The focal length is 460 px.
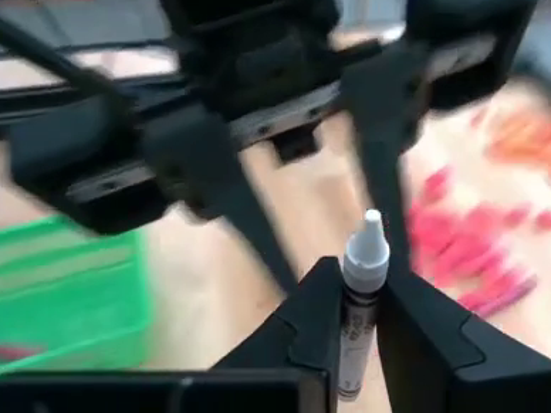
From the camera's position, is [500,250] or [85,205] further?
[500,250]

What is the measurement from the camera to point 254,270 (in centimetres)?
37.3

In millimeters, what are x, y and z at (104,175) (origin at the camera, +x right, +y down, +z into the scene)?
(-60, -11, 168)

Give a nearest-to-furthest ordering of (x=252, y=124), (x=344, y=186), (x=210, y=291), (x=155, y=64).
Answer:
(x=252, y=124)
(x=210, y=291)
(x=344, y=186)
(x=155, y=64)

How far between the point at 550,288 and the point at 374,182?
0.934ft

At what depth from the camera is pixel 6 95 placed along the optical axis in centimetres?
52.6

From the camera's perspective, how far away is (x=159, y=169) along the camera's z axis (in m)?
0.159

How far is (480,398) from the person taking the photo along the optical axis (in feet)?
0.174

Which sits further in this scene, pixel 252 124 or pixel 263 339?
pixel 252 124

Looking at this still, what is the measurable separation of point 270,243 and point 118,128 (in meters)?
0.064

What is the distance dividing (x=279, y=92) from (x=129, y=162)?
0.059 metres

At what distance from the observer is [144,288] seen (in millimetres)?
296

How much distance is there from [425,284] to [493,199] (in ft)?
1.244

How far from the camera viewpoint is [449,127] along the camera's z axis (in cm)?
51.0

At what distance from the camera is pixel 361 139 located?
0.151 meters

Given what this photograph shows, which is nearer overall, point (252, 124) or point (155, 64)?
point (252, 124)

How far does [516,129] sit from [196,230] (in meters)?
0.363

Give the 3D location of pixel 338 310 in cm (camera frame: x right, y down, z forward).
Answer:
(1.1, 1.8, 8.1)

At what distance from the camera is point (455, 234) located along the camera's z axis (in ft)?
1.240

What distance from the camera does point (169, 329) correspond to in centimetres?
33.8

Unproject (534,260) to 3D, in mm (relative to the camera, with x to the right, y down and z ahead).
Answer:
(218, 45, 368)

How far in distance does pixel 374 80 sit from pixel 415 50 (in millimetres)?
17

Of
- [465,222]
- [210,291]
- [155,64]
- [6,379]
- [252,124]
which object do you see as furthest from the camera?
[155,64]
